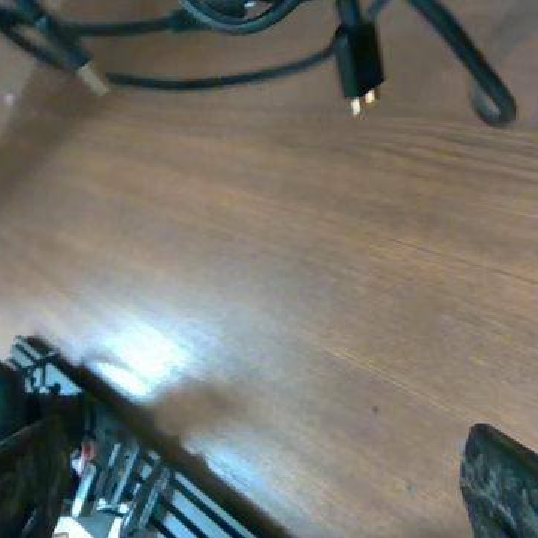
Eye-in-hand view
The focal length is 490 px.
**Question:** Compute the up-down displacement of the plug @ (354, 39) from the gripper's pointing axis in the gripper frame. [mm] Just the number. Count down as positive.
**Answer:** -73

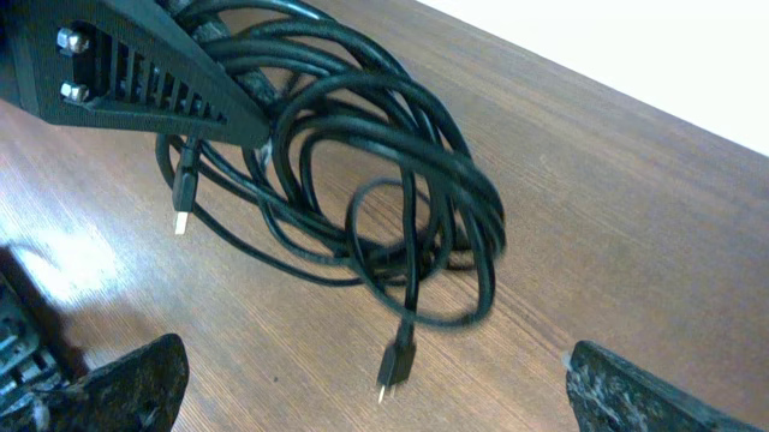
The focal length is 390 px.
**Question:** Compute the up-down displacement of the plug @ (185, 180) from the gripper's pointing axis in the gripper frame. [mm] Just the number. Count down as positive.
**Answer:** -17

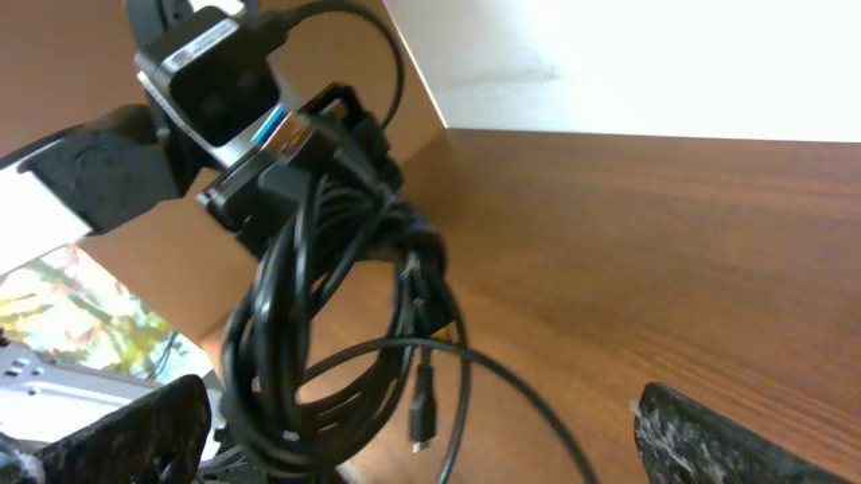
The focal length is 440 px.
**Question:** Compute the up-down displacement of the small plug from the gripper's pointing axis in the gripper frame. [mm] Just the number. Count down as positive.
**Answer:** +96

